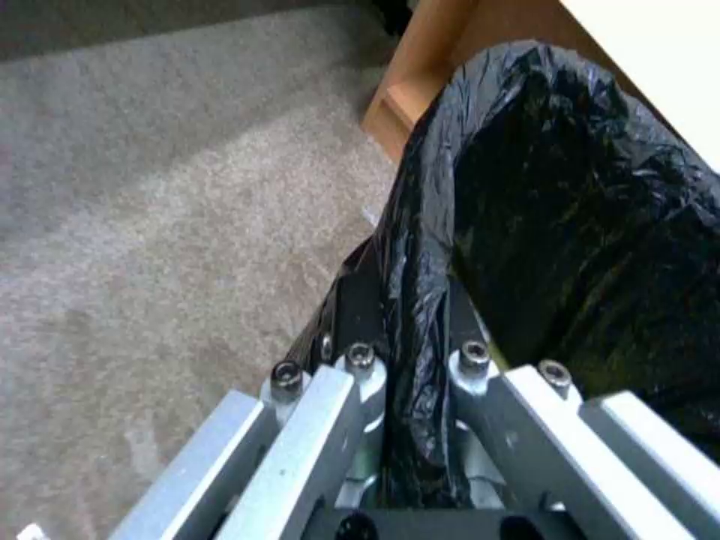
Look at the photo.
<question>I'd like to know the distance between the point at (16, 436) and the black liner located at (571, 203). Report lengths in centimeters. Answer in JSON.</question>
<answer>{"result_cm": 36.8}</answer>
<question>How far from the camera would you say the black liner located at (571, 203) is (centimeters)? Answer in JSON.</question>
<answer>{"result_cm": 19.8}</answer>
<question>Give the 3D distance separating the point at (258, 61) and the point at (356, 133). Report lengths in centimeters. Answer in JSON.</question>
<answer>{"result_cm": 17.2}</answer>
